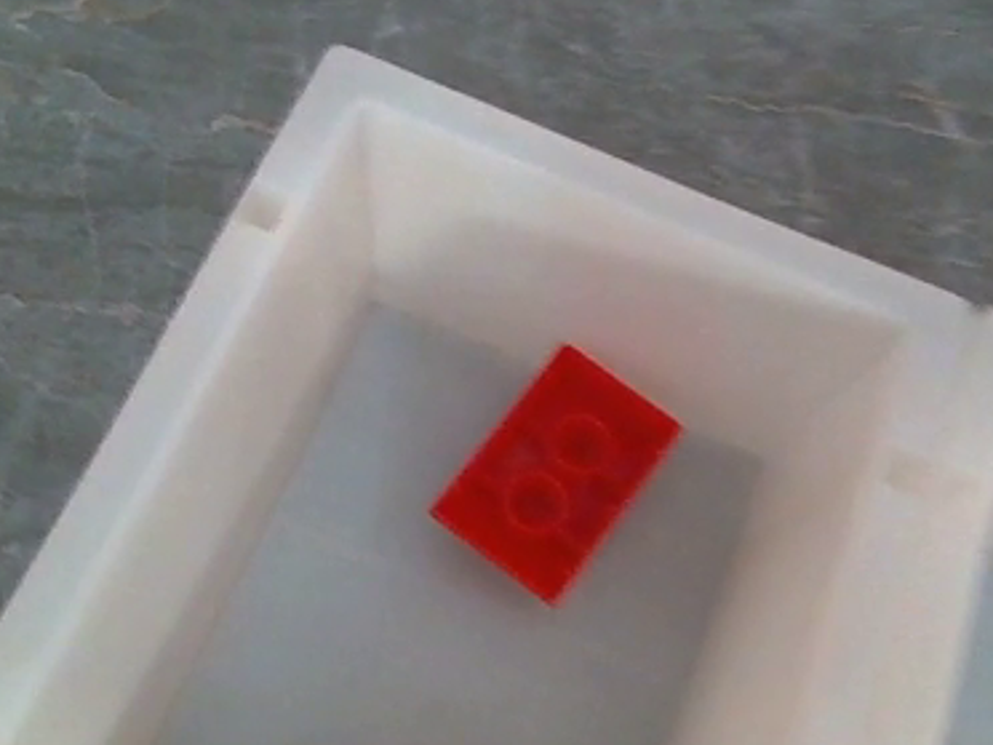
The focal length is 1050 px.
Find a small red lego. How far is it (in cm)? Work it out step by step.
Pixel: (535, 500)
Edge pixels: (490, 560), (623, 382)
Span in pixels = √((623 - 490)² + (560 - 382)²) = 222 px
Physical span ≈ 4.7 cm
Distance = focal length · physical span / span in pixels = 1050 · 4.7 / 222 = 22.2 cm
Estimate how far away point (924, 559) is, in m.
0.163
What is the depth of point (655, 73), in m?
0.282
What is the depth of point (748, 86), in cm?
28.5
